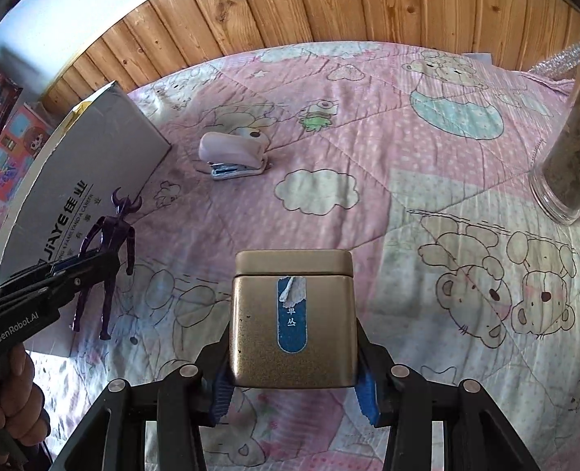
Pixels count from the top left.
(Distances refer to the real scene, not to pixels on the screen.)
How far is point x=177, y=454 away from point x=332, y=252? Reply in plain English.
Point x=332, y=252 lies at a distance from point x=177, y=454 of about 83 mm.
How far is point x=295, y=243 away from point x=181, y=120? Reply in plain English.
Point x=181, y=120 lies at a distance from point x=295, y=243 of about 269 mm.
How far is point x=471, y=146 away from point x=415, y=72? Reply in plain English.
Point x=415, y=72 lies at a distance from point x=471, y=146 of about 143 mm.
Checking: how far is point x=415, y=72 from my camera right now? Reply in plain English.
Point x=415, y=72 lies at roughly 244 mm from the camera.
